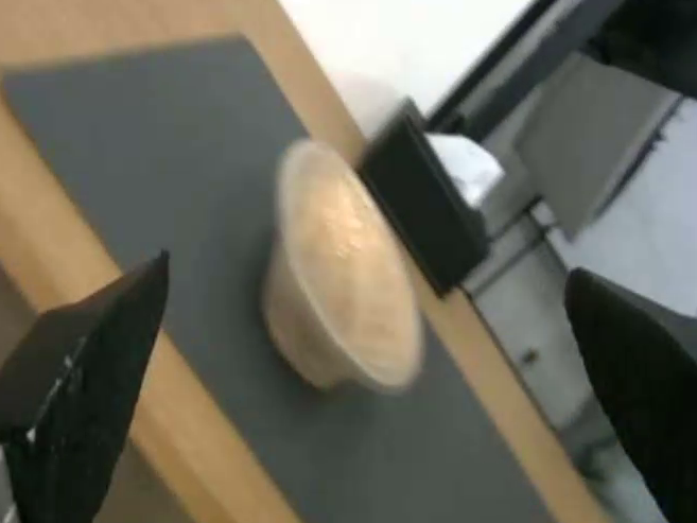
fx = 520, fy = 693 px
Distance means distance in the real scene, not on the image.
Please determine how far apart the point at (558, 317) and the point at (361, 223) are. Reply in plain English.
Around 299.4 cm, point to point.
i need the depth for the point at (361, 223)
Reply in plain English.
It's about 47.5 cm away.
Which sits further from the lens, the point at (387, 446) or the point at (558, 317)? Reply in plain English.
The point at (558, 317) is deeper.
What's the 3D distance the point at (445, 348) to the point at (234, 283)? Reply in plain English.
Best guess: 36.4 cm.
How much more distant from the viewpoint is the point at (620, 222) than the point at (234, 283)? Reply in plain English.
241.8 cm behind.
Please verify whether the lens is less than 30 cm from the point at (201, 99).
No
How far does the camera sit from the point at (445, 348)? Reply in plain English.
Maybe 67.2 cm.
